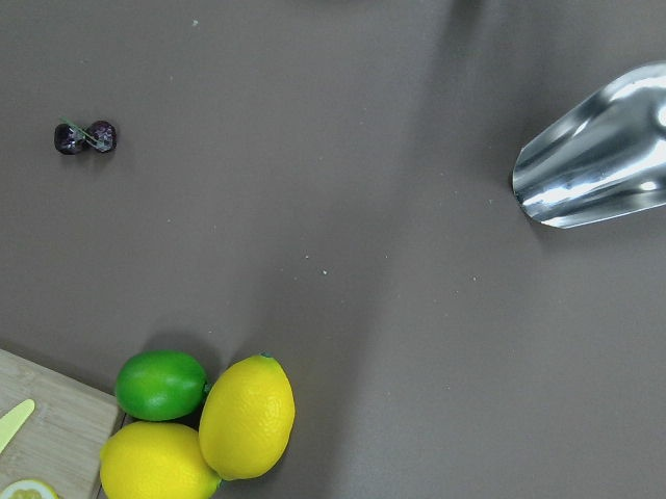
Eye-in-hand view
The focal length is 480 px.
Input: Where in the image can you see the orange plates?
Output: I don't see the orange plates anywhere in the frame.
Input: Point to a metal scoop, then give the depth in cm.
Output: (x=599, y=145), 35 centimetres
